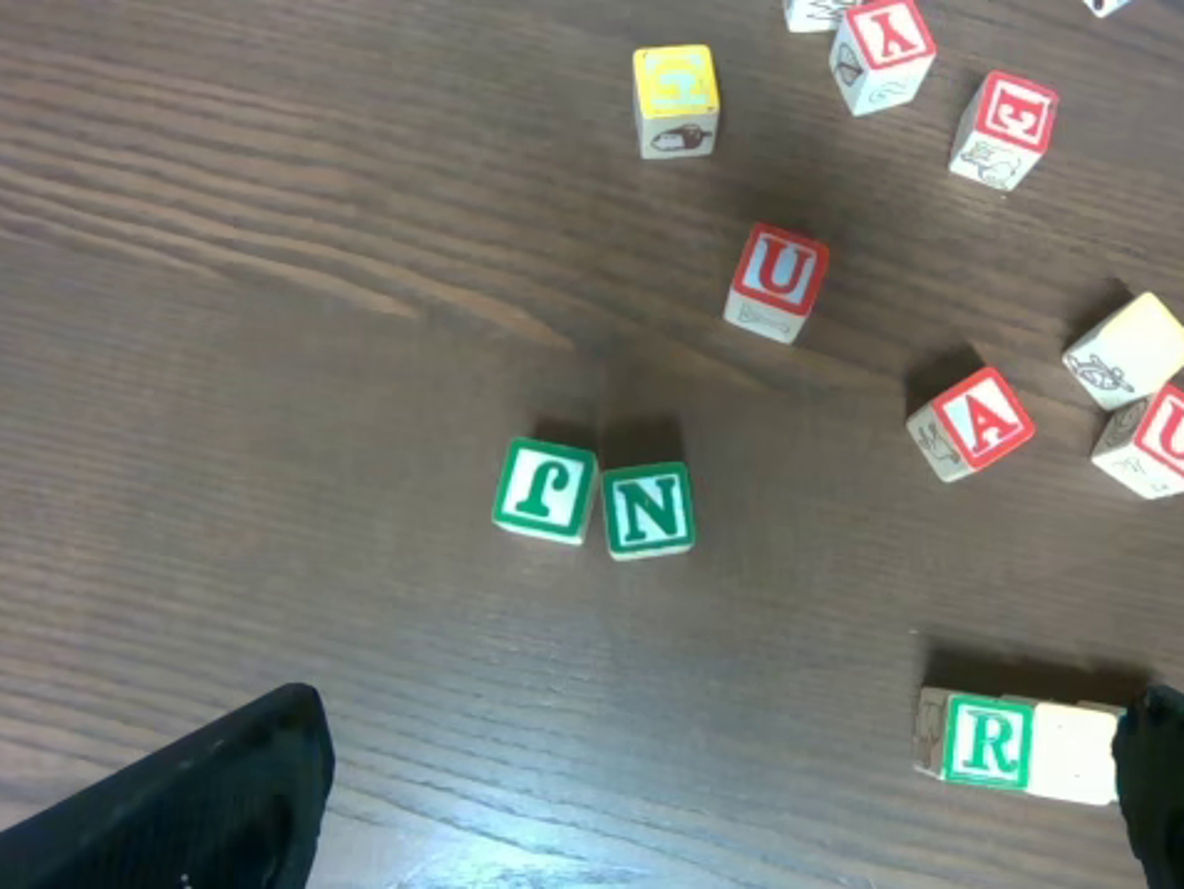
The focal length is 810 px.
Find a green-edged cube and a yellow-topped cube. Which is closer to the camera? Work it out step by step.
Green-edged cube: pixel (646, 492), depth ≈ 27.5 cm
Yellow-topped cube: pixel (673, 88), depth ≈ 30.6 cm
Comparison: 27.5 < 30.6
Closer to the camera: green-edged cube
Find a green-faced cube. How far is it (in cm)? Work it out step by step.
Position in the image: (547, 475)
Endpoints: (536, 534), (556, 444)
Span in the image = sqrt((556 - 536)^2 + (534 - 444)^2) = 92 px
True span ≈ 3.1 cm
Distance from the camera = focal length * true span / span in the image = 810 * 3.1 / 92 = 27.3 cm
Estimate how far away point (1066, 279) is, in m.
0.339
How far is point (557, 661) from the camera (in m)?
0.291
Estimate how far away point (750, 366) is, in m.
0.319
